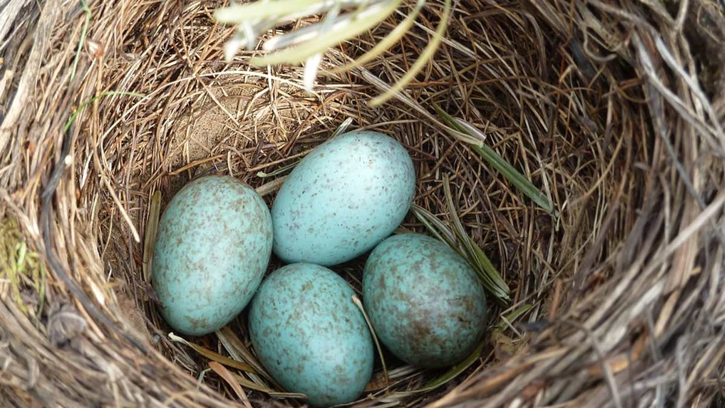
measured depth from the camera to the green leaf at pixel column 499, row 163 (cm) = 18
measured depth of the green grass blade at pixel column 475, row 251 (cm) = 18
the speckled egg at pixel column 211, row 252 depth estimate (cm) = 17
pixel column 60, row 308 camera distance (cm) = 15
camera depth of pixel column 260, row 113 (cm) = 20
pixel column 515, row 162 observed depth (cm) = 18
